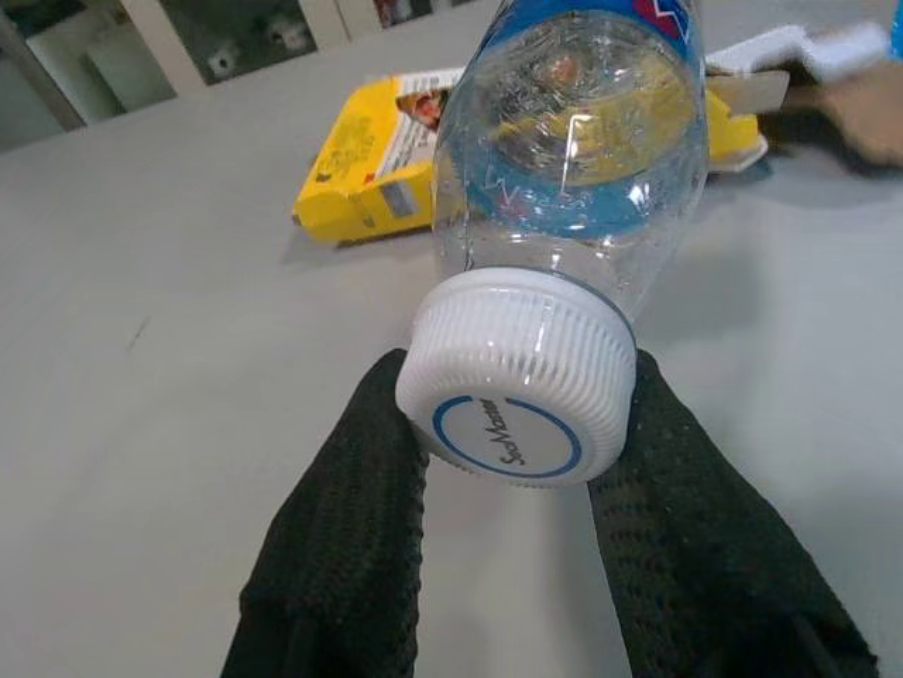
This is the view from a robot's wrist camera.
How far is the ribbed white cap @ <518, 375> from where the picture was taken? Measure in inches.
The estimated depth of the ribbed white cap @ <518, 375> from the camera is 2.5 in.

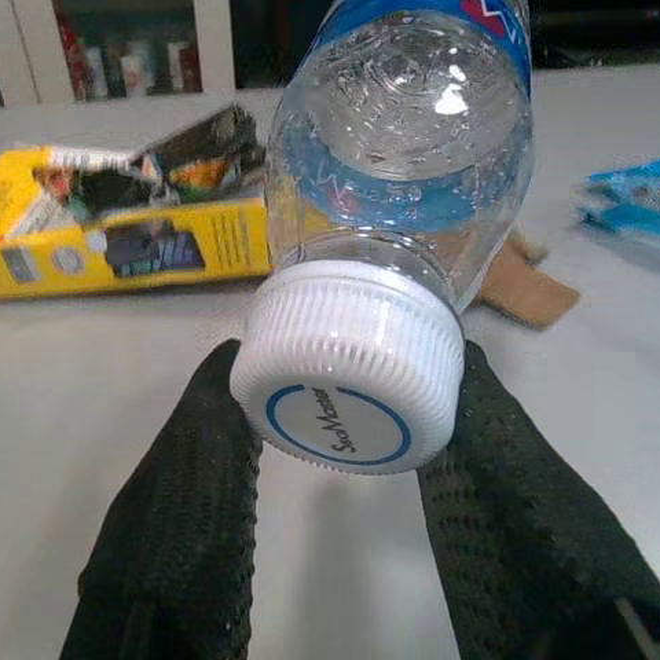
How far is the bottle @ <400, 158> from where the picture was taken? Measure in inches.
The estimated depth of the bottle @ <400, 158> from the camera is 3.9 in.

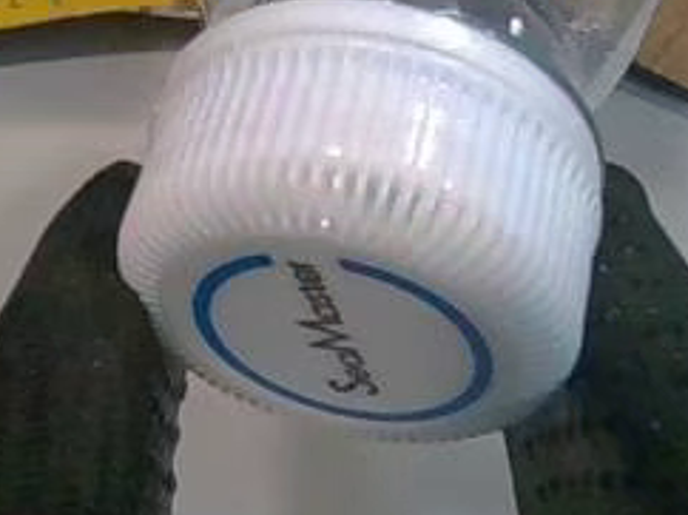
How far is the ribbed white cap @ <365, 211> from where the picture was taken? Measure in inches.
The estimated depth of the ribbed white cap @ <365, 211> from the camera is 2.6 in.

